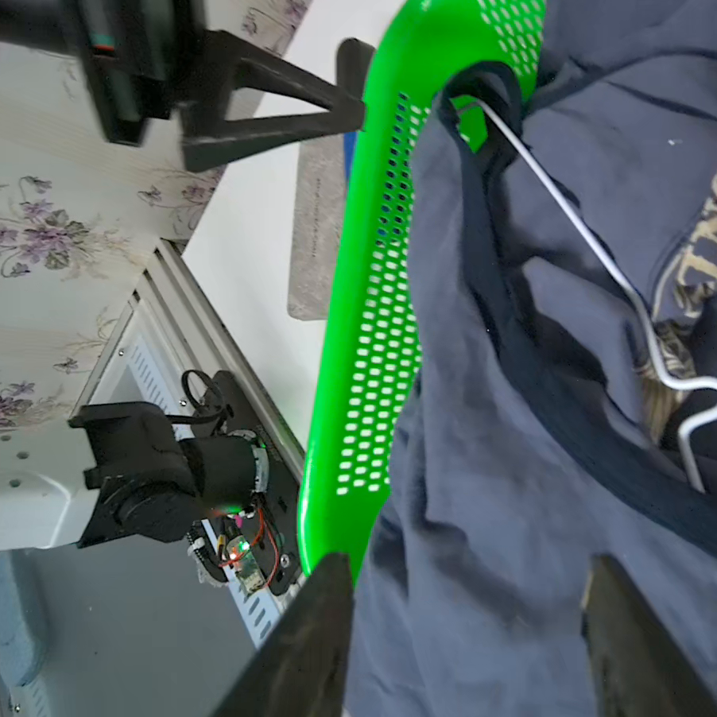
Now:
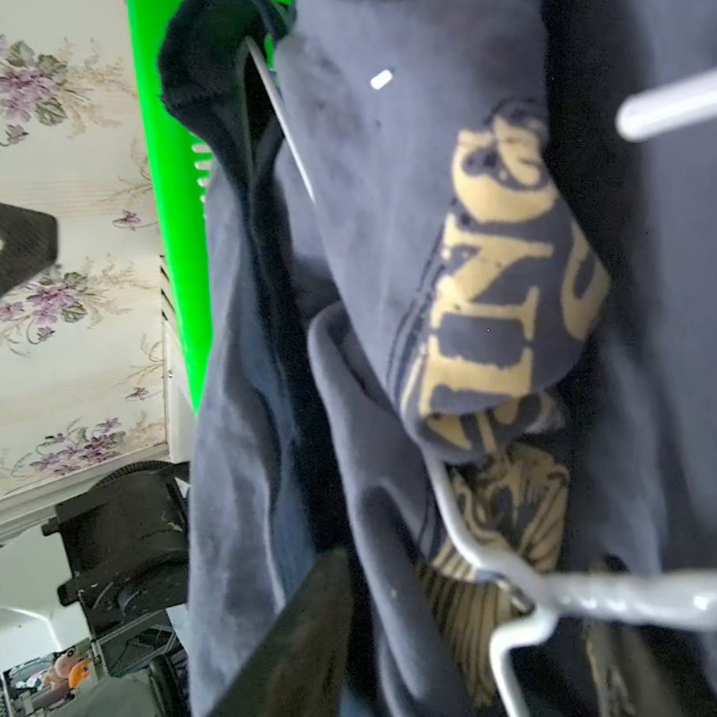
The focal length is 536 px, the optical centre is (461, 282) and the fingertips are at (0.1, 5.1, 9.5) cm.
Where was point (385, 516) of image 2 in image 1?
[625, 338]
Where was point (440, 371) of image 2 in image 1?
[690, 261]
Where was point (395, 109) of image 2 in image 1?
[678, 154]
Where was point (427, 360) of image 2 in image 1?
[684, 255]
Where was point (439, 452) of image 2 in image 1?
[663, 311]
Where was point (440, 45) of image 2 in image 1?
[710, 137]
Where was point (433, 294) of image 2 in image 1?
[695, 227]
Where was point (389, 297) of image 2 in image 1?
[663, 228]
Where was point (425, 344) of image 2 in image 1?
[685, 248]
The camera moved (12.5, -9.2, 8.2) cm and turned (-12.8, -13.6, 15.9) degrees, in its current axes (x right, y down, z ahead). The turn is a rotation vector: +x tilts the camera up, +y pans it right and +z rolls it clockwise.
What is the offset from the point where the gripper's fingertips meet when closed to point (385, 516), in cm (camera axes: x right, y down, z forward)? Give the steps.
In image 1: (625, 338)
Lens distortion: small
With the camera's turn undone = (625, 338) rotated by (12.8, 13.6, -15.9) degrees = (773, 146)
Shift in x = 773 - 385 = 388 px
Pixels from centre = 773 - 461 = 312 px
Depth = (focal length * move right - pixels from centre * move ahead) / shift = (536 * 12.5 - 312 * 8.2) / 388 = (6700 - 2558.4) / 388 = 4141.6 / 388 = 10.7 cm
Right of the camera: about -1.5 cm
Down from the camera: about 4.4 cm
Offset = (right, down, depth) - fingertips = (-1.5, 4.4, 10.7) - (0.1, 5.1, 9.5) = (-1.6, -0.7, 1.2) cm
Between the fingers? maybe
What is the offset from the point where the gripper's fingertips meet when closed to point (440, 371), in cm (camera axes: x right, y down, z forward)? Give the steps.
In image 1: (690, 261)
Lens distortion: small
With the camera's turn undone = (690, 261) rotated by (12.8, 13.6, -15.9) degrees = (841, 30)
Shift in x = 841 - 440 = 401 px
Pixels from centre = 841 - 461 = 380 px
Depth = (focal length * move right - pixels from centre * move ahead) / shift = (536 * 12.5 - 380 * 8.2) / 401 = (6700 - 3116) / 401 = 3584 / 401 = 8.9 cm
Right of the camera = (x - centre x) * depth / focal length = (440 - 461) * 8.9 / 536 = -0.3 cm
Down from the camera = (y - centre y) * depth / focal length = (371 - 282) * 8.9 / 536 = 1.5 cm
Offset = (right, down, depth) - fingertips = (-0.3, 1.5, 8.9) - (0.1, 5.1, 9.5) = (-0.4, -3.6, -0.6) cm
Between the fingers? no
